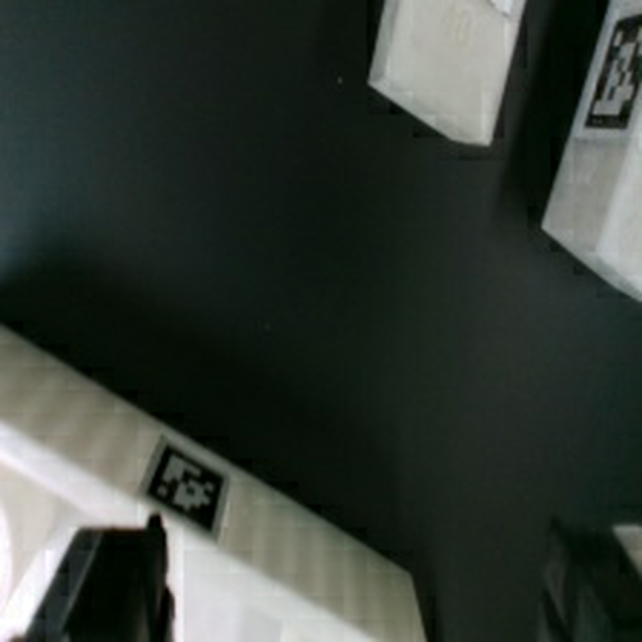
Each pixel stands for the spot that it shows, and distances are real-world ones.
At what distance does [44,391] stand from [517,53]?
16.2cm

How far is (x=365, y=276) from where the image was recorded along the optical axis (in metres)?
0.154

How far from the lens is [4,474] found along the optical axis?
13.0 centimetres

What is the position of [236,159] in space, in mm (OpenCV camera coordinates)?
(-29, -29, 147)

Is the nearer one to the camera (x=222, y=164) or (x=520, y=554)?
(x=222, y=164)

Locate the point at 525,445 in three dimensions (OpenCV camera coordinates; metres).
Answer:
(0.073, 0.027, 0.165)

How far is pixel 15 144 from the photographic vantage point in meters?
0.143

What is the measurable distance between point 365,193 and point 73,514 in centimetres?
11.6

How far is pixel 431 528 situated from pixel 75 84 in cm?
14.6

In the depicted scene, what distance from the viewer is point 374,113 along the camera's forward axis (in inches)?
5.78

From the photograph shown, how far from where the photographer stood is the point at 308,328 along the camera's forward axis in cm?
15.5

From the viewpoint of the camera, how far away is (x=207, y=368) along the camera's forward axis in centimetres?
15.5

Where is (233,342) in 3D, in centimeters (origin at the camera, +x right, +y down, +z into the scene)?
(-3.1, 0.5, 15.4)

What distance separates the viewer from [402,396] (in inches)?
6.30

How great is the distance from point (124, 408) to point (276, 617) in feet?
0.218

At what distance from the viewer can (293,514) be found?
0.159 metres

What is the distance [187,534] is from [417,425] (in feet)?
0.262

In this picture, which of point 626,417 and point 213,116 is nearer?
point 213,116

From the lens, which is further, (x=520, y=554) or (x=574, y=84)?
(x=520, y=554)

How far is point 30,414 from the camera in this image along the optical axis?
13.4cm

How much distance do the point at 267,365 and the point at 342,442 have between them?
31 millimetres
